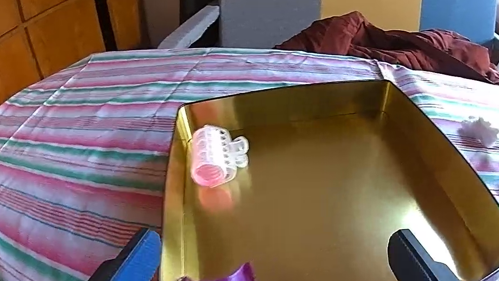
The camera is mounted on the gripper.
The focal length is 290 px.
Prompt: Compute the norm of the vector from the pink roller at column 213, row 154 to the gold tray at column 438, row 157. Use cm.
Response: Roughly 24.3 cm.

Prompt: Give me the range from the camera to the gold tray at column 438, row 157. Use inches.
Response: 10.9 in, roughly.

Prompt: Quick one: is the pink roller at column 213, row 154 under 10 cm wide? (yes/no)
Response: Yes

